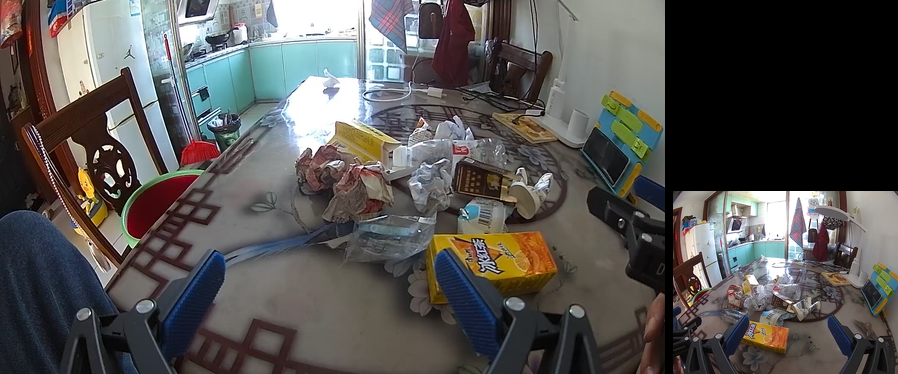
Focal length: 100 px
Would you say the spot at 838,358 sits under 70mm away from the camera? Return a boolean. false
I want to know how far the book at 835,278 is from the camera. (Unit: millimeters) 510mm
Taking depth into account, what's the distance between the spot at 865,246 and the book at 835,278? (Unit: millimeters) 369mm
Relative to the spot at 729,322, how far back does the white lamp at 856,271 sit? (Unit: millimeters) 262mm
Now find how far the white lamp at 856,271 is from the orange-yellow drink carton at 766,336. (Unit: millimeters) 640mm
